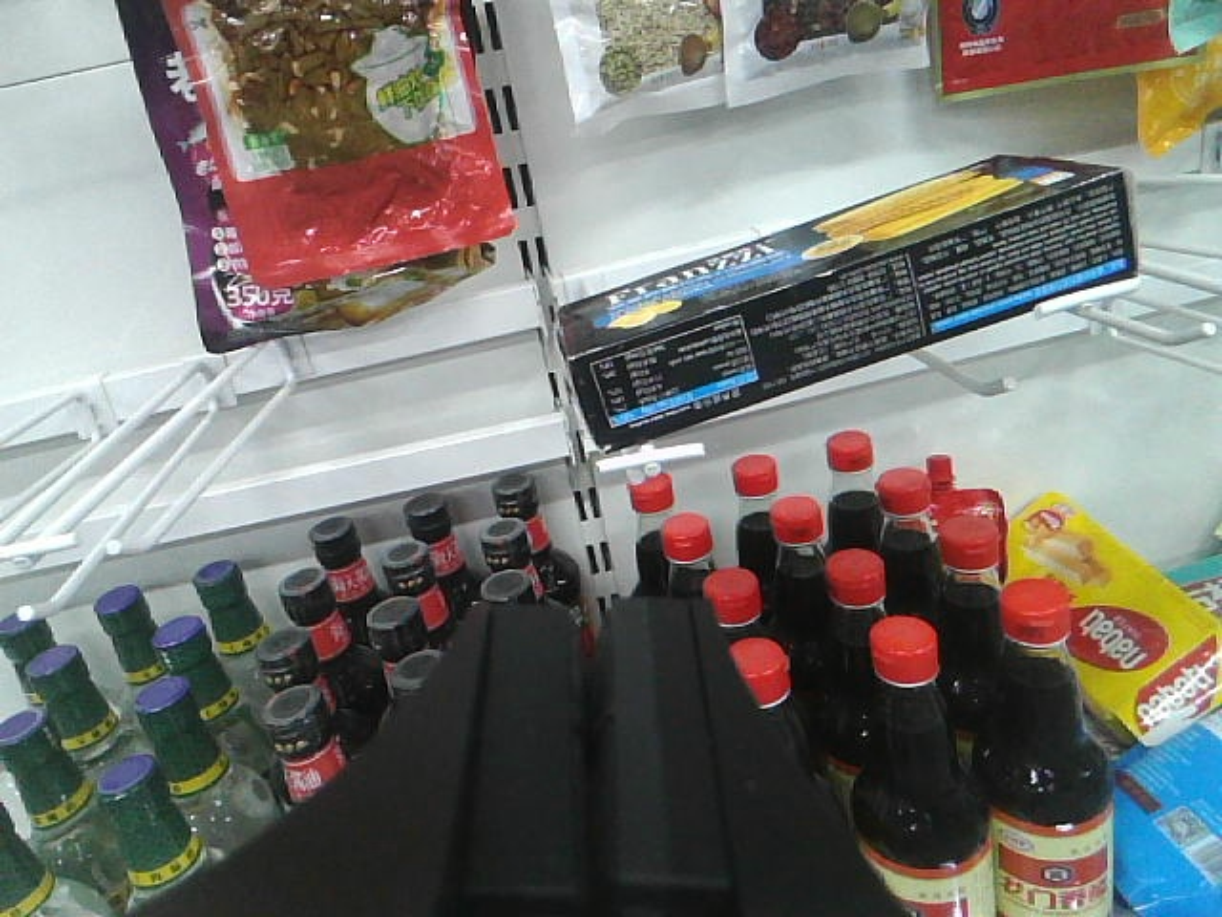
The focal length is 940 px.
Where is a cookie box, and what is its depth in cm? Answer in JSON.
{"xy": [858, 279], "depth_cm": 31.7}
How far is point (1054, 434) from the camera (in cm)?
75.9
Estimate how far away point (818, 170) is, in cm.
64.6
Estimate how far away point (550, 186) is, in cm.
62.8
